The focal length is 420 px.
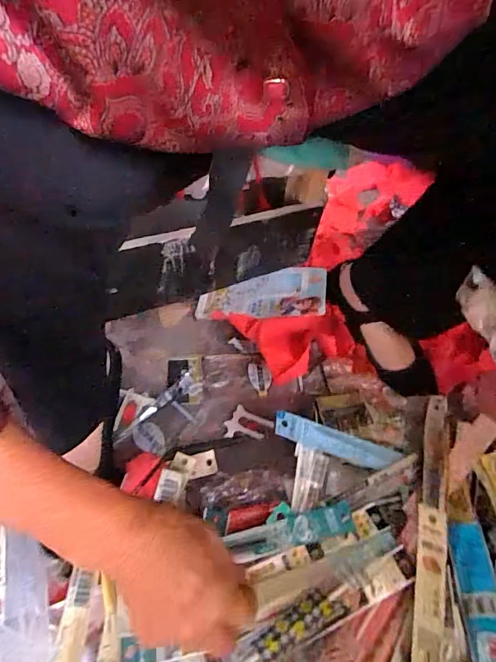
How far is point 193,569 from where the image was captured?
266 millimetres

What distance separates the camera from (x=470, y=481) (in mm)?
468

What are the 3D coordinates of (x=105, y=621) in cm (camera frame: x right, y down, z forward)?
(-12.9, 26.1, 38.7)

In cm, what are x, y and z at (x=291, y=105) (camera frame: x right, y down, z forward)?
(1.9, -10.1, 18.4)

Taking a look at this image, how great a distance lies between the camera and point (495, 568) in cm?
40.2

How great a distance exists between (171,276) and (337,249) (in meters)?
0.288

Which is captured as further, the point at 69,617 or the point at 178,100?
the point at 69,617

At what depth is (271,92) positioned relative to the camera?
17.5 cm

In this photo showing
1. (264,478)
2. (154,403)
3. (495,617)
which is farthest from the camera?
(154,403)

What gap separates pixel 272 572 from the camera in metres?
0.388

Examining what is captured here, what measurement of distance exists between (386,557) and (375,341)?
0.247 metres

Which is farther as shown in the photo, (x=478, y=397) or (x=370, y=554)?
(x=478, y=397)

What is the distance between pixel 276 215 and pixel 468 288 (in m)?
0.301

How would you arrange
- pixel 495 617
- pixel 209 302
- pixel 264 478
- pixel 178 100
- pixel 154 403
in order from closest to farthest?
1. pixel 178 100
2. pixel 495 617
3. pixel 264 478
4. pixel 154 403
5. pixel 209 302

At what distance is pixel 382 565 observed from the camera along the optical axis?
389mm

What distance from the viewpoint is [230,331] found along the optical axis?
0.582 meters

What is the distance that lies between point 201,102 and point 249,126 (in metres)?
0.033

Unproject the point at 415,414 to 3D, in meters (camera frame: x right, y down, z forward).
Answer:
(0.197, 0.097, 0.518)

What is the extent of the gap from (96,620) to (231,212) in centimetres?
42.1

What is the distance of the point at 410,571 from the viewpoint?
387 mm

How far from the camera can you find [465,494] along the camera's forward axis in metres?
0.462

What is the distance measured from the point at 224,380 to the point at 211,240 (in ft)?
0.596

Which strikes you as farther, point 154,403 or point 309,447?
point 154,403
